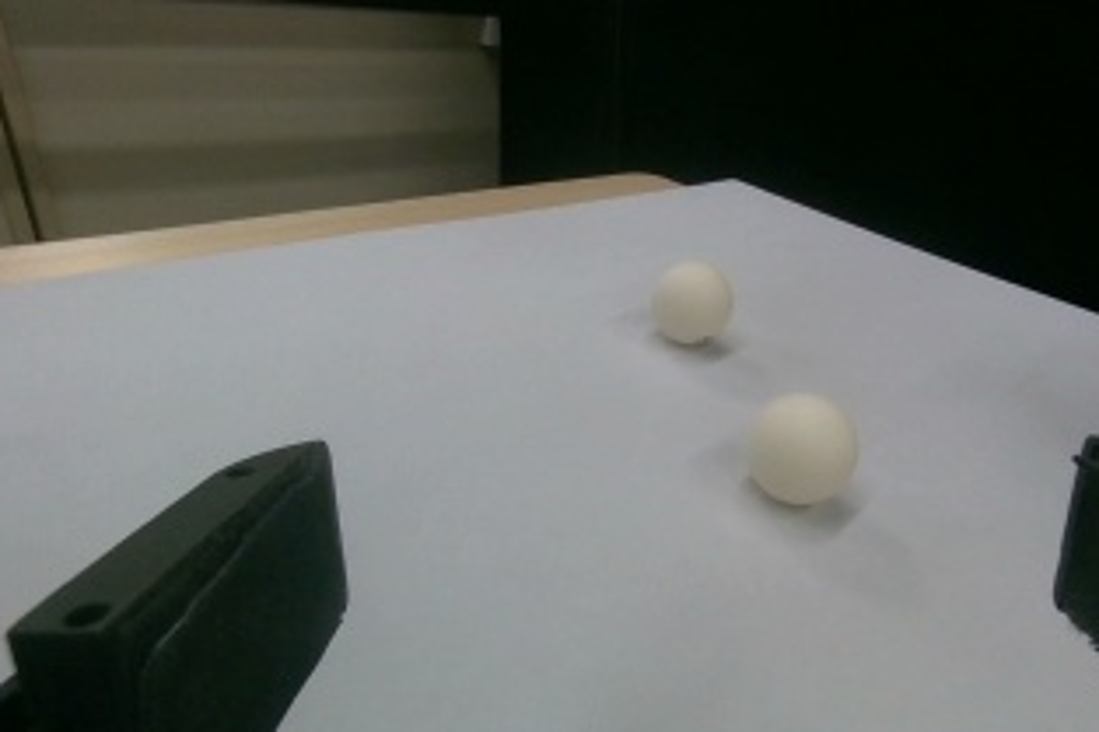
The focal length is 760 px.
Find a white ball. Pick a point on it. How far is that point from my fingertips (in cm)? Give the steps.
Where the fingertips would meet: pixel (688, 471), depth ≈ 11.4 cm
White ball: pixel (806, 446), depth ≈ 25.7 cm
Ahead = object depth - fingertip depth = 25.7 - 11.4 = 14.3 cm
Right of the fingertips ≈ 5.2 cm
Down from the fingertips ≈ 0.1 cm
Total distance = sqrt(ahead^2 + right^2 + down^2) = sqrt(14.3^2 + 5.2^2 + 0.1^2) = 15.2 cm
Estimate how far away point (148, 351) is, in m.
0.303
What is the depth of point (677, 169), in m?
1.285
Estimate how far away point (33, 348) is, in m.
0.292
